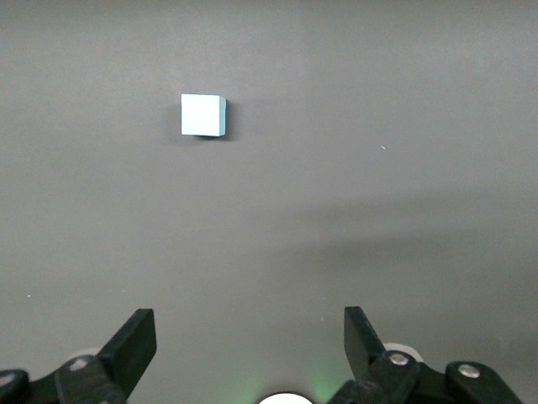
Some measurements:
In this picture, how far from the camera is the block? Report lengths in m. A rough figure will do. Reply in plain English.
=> The camera sees the block at a depth of 0.49 m.
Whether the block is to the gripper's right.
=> no
